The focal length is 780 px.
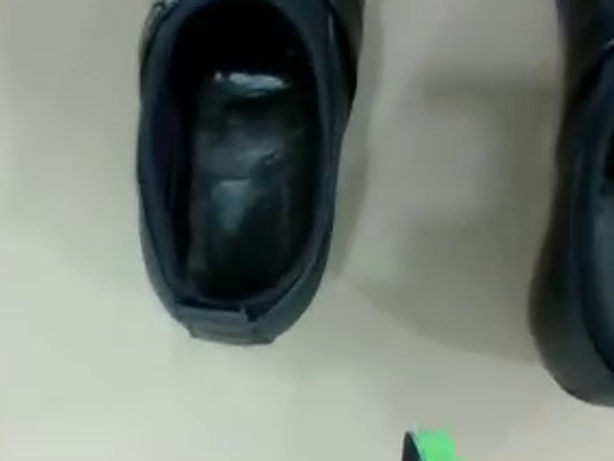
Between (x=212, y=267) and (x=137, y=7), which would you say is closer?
(x=212, y=267)

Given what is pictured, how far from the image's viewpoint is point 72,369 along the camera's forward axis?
13.94 inches

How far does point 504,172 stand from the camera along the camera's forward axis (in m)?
0.336

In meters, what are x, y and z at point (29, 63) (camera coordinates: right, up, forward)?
(-0.129, 0.079, 0.350)

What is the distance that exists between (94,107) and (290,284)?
153 millimetres

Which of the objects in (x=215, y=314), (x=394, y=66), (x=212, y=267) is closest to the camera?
(x=215, y=314)

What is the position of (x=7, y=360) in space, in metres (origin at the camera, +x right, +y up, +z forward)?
(-0.143, -0.063, 0.356)

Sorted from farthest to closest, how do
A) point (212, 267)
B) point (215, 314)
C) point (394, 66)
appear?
point (394, 66) → point (212, 267) → point (215, 314)

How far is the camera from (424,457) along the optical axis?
131 mm

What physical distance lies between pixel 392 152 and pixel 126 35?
0.131 metres

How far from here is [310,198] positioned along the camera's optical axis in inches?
10.15

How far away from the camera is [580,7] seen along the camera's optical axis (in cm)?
27.8

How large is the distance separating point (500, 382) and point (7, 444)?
0.236 meters

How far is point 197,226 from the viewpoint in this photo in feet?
0.893

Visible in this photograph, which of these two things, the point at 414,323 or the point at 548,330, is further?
the point at 414,323

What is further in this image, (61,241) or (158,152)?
(61,241)

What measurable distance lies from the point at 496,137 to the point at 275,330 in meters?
0.138

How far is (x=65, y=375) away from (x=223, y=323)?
0.457 ft

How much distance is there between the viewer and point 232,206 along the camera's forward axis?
0.272 metres

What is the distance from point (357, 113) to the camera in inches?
13.37

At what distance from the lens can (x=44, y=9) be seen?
1.142ft

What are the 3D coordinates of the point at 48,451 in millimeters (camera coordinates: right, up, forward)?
(-123, -108, 357)

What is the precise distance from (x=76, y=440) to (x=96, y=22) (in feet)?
0.650
